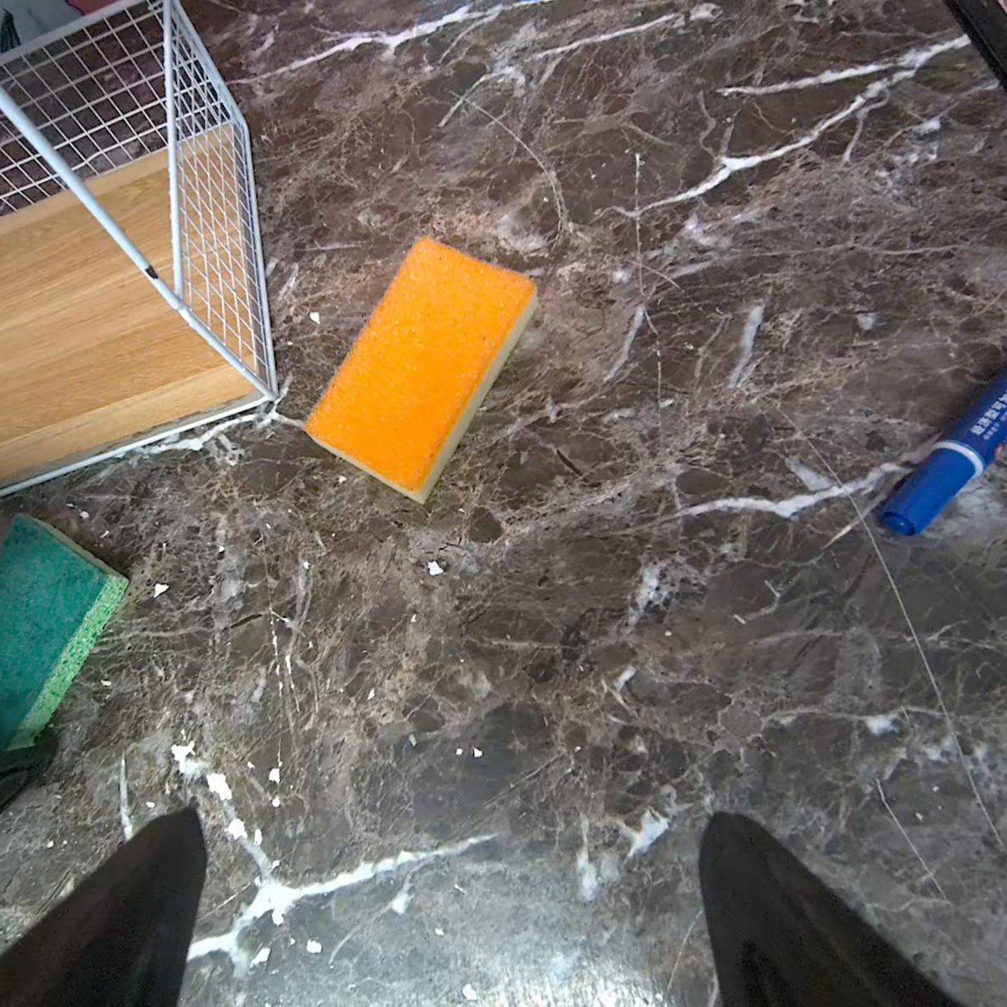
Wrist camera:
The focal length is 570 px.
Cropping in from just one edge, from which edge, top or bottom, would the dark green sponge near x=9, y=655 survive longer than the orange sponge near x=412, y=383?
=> top
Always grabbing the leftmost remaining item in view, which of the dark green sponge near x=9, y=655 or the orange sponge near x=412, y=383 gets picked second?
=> the orange sponge
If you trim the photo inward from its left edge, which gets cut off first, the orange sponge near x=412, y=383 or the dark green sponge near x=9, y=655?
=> the dark green sponge
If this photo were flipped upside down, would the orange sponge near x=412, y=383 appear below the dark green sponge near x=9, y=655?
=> yes
